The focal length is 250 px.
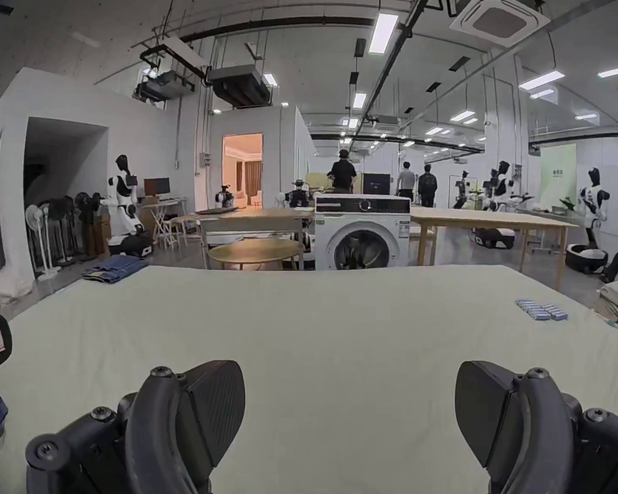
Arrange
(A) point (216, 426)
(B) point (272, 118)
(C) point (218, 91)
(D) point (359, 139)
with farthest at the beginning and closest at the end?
1. (D) point (359, 139)
2. (B) point (272, 118)
3. (C) point (218, 91)
4. (A) point (216, 426)

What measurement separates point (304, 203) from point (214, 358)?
249.4cm

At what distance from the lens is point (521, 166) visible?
4523 mm

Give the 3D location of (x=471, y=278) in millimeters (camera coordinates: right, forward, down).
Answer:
(627, 817, 125)

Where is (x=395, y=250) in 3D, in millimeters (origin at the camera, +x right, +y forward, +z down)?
(533, 1473, 24)

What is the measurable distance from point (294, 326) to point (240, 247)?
153.3 cm

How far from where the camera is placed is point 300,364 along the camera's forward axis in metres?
0.44

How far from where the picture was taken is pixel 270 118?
5866 millimetres

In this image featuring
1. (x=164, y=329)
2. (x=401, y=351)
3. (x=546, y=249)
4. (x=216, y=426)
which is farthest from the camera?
(x=546, y=249)

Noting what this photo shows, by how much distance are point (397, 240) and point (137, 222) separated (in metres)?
3.65

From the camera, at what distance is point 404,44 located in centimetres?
495.2

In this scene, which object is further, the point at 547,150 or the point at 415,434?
the point at 547,150

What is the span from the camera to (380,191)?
7.78 metres

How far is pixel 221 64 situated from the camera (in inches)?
198.55

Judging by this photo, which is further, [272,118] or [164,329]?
[272,118]

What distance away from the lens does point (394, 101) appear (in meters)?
7.72

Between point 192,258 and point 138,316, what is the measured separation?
2995 millimetres

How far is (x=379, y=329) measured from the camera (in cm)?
54.3

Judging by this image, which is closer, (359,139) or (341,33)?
(341,33)

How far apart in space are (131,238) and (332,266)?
3.17m

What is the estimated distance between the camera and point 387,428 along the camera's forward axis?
27.6 centimetres

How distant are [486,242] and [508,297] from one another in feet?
11.82

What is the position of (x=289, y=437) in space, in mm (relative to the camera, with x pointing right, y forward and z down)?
(-36, 277, 259)
